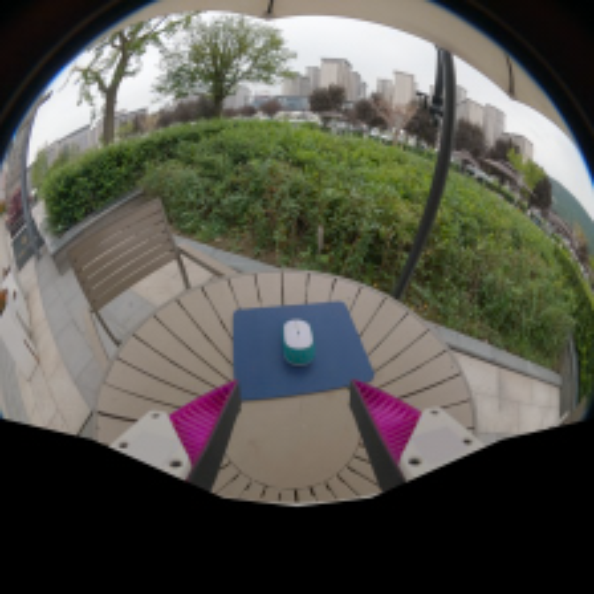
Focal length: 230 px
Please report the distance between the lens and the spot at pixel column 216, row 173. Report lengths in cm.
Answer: It's roughly 191 cm from the lens.
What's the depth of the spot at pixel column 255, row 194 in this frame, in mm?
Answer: It's about 1781 mm away.
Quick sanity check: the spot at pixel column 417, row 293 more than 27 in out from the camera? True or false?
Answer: True
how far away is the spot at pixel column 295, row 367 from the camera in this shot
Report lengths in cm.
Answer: Estimated at 41 cm.
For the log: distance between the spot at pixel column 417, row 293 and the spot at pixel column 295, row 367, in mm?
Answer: Roughly 1349 mm in a straight line.
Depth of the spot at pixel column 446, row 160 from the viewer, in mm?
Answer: It's about 529 mm away.
